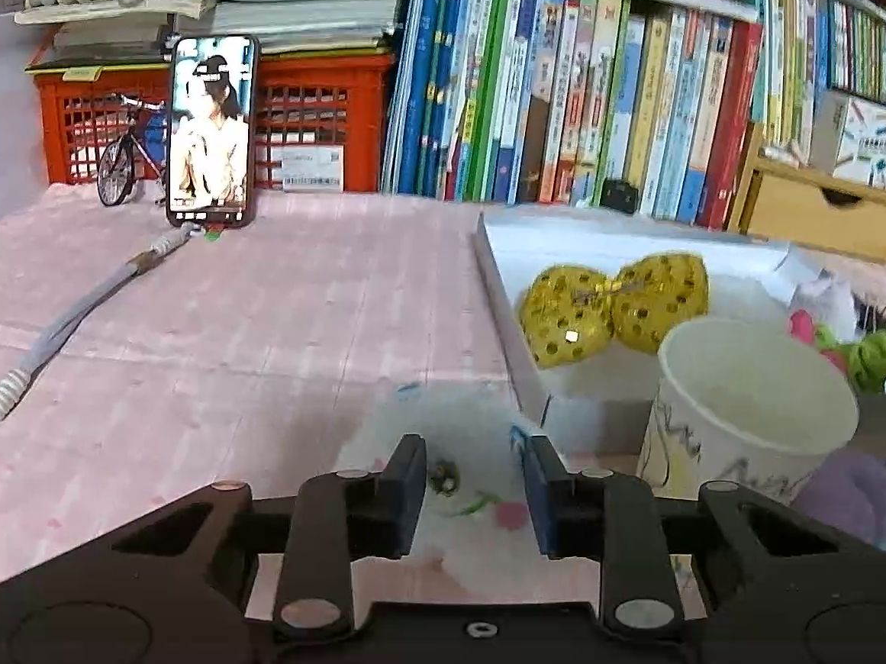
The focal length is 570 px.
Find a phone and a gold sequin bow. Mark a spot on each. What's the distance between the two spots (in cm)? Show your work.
Phone: at (211, 117), depth ~ 41.2 cm
Gold sequin bow: at (575, 310), depth ~ 30.4 cm
Difference in the image plane ~ 31.5 cm
Depth difference = 41.2 - 30.4 = 10.8 cm
Straight-line distance = sqrt(difference in the image plane**2 + depth difference**2) = sqrt(31.5**2 + 10.8**2) = 33.3 cm
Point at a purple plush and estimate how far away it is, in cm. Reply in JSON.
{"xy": [851, 492], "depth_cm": 18.9}
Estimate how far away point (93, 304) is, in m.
0.307
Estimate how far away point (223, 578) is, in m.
0.070
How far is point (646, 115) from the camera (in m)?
0.554
